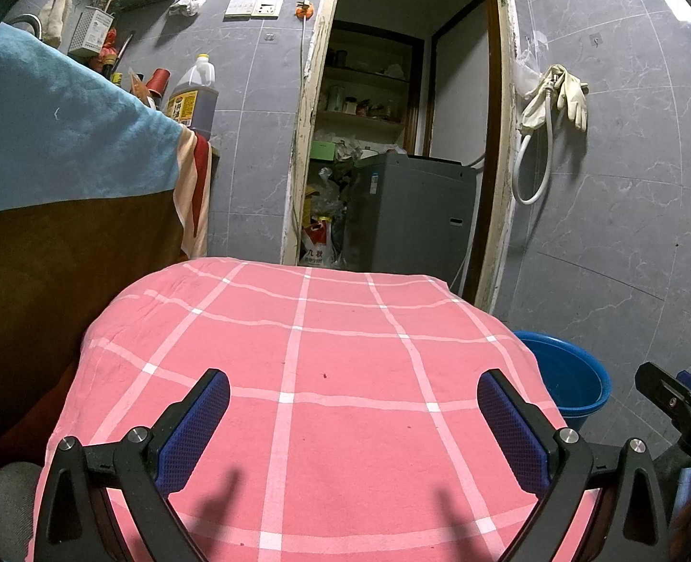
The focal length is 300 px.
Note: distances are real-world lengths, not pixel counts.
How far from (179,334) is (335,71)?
2.204 meters

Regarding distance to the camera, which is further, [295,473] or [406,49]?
[406,49]

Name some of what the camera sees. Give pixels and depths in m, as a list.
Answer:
- pink checked cloth (301,372): 0.211 m
- grey machine (411,218): 1.242 m
- open doorway (397,156): 1.147 m

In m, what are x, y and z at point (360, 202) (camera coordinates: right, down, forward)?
(0.073, -0.393, 1.442)

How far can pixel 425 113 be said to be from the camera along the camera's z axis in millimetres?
1836

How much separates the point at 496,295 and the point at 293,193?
79.5 centimetres

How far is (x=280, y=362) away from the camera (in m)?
0.219

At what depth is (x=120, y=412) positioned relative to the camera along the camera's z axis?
0.417ft

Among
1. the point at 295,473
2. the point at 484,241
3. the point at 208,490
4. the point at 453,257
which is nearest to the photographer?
the point at 208,490

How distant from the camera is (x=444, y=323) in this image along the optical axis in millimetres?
333

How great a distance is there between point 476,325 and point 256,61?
860 mm

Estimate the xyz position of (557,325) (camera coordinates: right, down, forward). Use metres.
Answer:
(0.693, 0.142, 0.776)

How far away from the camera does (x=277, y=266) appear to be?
51.3 cm

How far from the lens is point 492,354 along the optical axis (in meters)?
0.269

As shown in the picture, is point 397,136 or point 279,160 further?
point 397,136

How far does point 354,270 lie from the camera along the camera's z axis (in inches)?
59.03

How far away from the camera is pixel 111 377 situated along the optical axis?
149 mm

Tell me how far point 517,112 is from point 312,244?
1303 millimetres
